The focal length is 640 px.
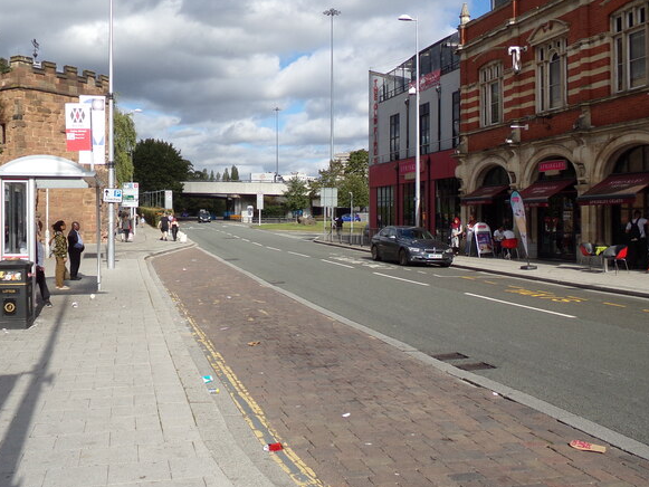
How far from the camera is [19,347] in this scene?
8.45 metres

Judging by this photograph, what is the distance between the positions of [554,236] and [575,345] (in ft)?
58.8

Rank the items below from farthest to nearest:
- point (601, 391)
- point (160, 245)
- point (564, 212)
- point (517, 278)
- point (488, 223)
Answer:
point (160, 245), point (488, 223), point (564, 212), point (517, 278), point (601, 391)

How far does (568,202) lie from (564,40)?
20.1 feet

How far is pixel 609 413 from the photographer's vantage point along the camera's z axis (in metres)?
6.06

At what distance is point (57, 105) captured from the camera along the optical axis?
31844mm

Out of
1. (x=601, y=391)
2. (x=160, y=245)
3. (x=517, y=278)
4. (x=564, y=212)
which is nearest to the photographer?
(x=601, y=391)

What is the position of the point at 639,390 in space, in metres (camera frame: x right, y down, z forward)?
(3.26, 1.52, 6.85)

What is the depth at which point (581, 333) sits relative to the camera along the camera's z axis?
33.5ft

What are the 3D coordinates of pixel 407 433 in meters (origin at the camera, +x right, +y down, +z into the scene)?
(0.69, 1.59, 5.45)

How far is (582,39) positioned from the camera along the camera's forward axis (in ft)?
76.5

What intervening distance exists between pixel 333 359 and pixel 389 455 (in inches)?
133

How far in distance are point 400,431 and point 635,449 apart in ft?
5.89

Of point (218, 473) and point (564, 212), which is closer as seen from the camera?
point (218, 473)

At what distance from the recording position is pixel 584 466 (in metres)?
4.78

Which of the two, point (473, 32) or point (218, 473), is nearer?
point (218, 473)

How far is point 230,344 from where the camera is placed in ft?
30.2

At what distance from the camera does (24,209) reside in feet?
39.1

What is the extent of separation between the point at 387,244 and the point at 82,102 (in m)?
13.0

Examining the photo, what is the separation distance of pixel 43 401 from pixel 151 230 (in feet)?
192

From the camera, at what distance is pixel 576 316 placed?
12.0 meters

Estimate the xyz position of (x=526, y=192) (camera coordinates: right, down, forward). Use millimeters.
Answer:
(8038, -2036, 26018)

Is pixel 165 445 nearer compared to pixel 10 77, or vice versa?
pixel 165 445
